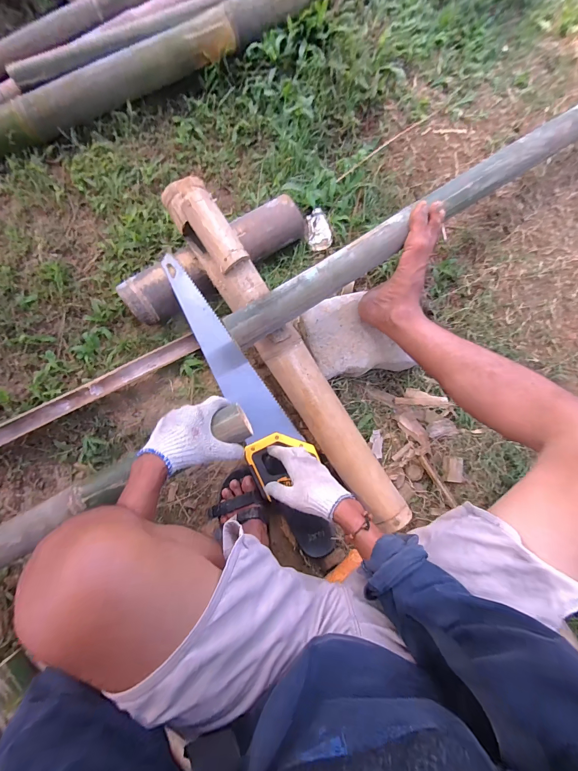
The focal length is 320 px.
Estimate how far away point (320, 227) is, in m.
0.793
